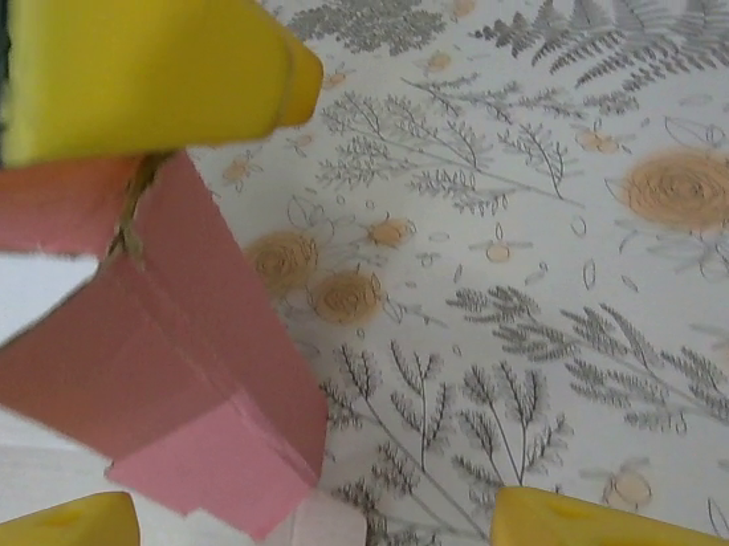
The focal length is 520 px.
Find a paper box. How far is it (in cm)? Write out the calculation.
Pixel: (159, 358)
Opposite edges: (49, 427), (190, 160)
Size in the image = sqrt((190 - 49)**2 + (427 - 160)**2) = 302 px
True size ~ 5.2 cm
Distance = focal length * true size / size in the image = 520 * 5.2 / 302 = 9.0 cm
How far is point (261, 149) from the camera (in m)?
0.295
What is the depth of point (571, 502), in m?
0.083
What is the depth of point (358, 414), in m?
0.187
